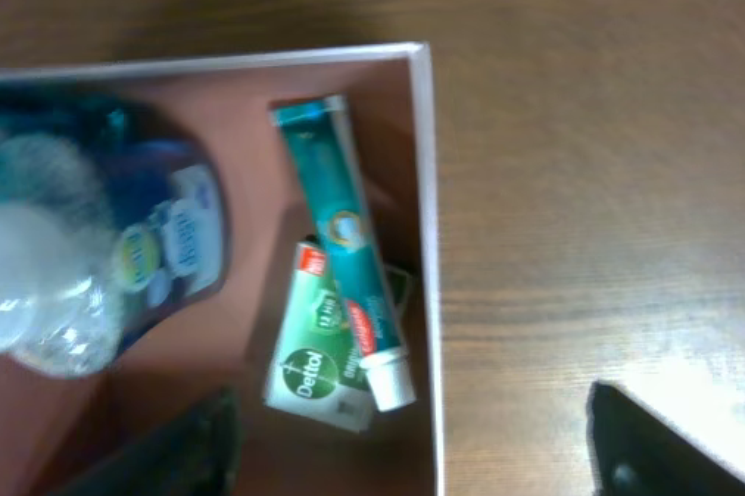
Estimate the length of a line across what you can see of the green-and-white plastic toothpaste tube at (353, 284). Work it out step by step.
Actual span ≈ 14.3 cm
Edges: (307, 103), (385, 410)
Apparent span = √((385 − 307)² + (410 − 103)²) = 317 px
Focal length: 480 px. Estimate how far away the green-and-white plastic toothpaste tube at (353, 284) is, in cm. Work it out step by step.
Depth = focal length × actual span / apparent span = 480 × 14.3 / 317 = 21.7 cm
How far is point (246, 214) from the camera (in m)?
0.25
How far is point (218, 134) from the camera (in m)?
0.24
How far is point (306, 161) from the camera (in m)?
0.22
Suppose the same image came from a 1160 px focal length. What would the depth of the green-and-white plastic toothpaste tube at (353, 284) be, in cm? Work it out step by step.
Depth = focal length × actual span / apparent span = 1160 × 14.3 / 317 = 52.3 cm
